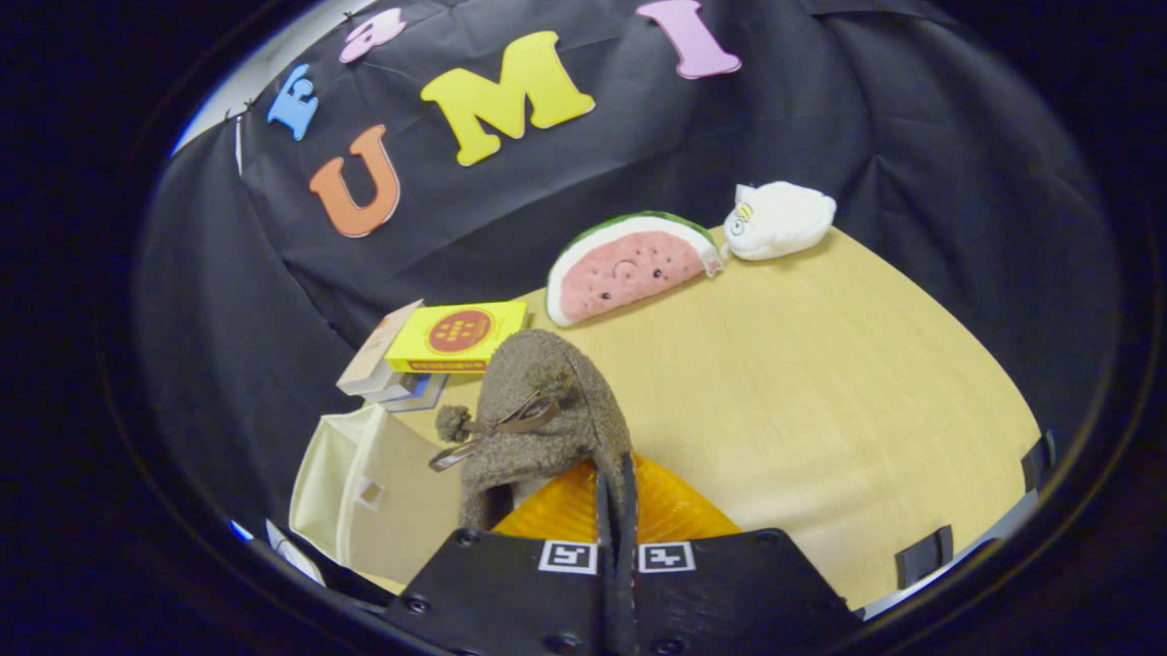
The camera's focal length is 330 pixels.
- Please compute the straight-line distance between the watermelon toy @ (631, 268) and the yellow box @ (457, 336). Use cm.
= 34.4
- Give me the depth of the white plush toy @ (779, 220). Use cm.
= 47.4
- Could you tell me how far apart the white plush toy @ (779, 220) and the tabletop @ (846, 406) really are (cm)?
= 34.1
